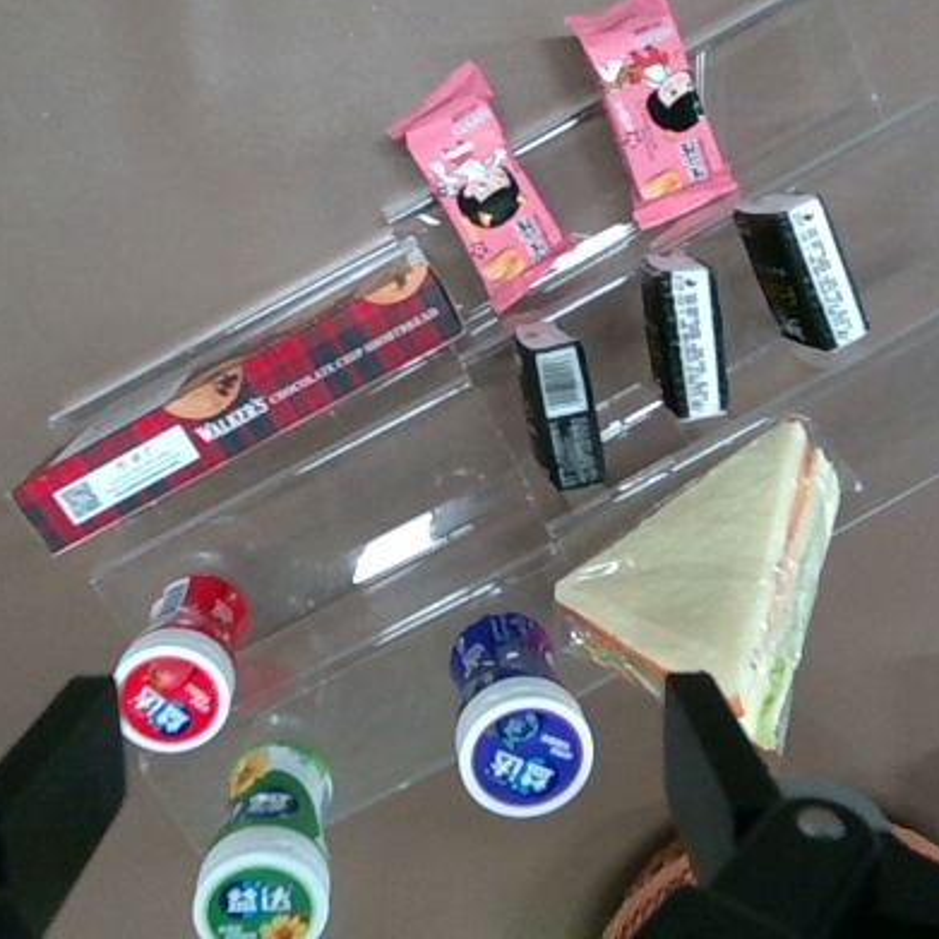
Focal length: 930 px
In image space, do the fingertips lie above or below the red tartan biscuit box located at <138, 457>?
Below.
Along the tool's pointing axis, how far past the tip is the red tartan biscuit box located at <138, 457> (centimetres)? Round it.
About 30 centimeters.
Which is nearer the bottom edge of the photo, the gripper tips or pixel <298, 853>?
Pixel <298, 853>.
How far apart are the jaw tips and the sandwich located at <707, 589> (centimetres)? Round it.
About 26 centimeters.
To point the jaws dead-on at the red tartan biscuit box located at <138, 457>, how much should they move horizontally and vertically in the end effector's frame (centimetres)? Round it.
Left by 15 centimeters, down by 3 centimeters.
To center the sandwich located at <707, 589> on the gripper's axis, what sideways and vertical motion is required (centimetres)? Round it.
Right by 11 centimeters, down by 7 centimeters.
